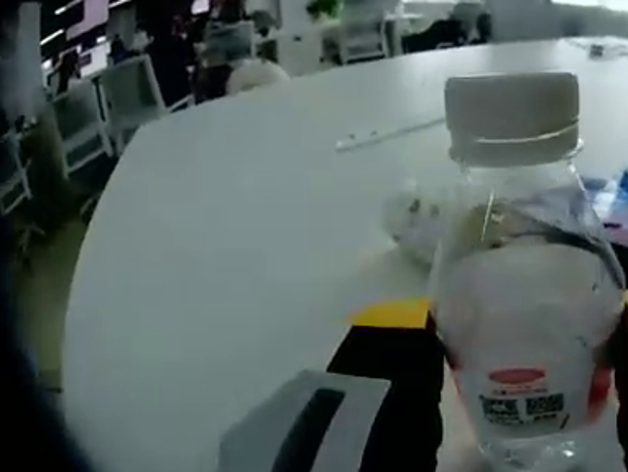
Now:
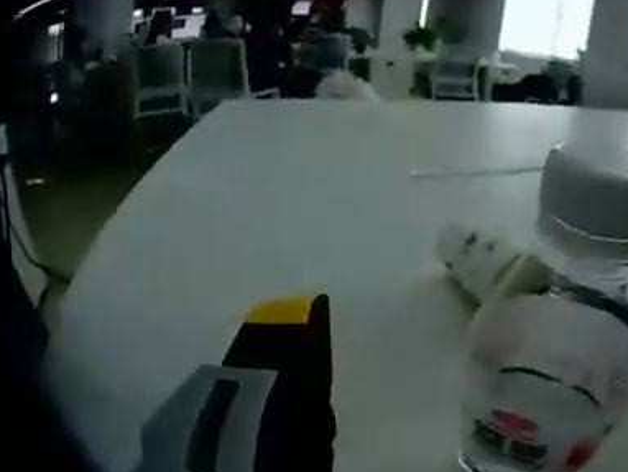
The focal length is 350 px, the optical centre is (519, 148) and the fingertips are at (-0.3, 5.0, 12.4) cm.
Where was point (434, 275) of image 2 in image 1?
[384, 250]
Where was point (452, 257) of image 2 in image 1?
[400, 229]
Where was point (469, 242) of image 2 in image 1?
[413, 210]
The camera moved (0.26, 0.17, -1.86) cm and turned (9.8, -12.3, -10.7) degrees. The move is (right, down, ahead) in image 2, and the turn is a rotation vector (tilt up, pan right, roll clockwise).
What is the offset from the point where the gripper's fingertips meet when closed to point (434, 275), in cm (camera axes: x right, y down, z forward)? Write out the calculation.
In image 1: (384, 250)
Lens distortion: too large to triangulate
Depth ~ 28.8 cm
Right of the camera ~ -7.4 cm
Down from the camera ~ 11.2 cm
Offset = (right, down, depth) - fingertips = (-7.4, 11.2, 28.8) - (-0.3, 5.0, 12.4) = (-7.1, 6.2, 16.4) cm
Would the fingertips close on that exact spot? no
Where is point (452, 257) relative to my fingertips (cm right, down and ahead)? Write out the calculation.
In image 1: (400, 229)
Lens distortion: too large to triangulate
Depth ~ 26.1 cm
Right of the camera ~ -5.2 cm
Down from the camera ~ 8.5 cm
Offset = (right, down, depth) - fingertips = (-5.2, 8.5, 26.1) - (-0.3, 5.0, 12.4) = (-4.9, 3.5, 13.7) cm
Would the fingertips close on that exact spot? no
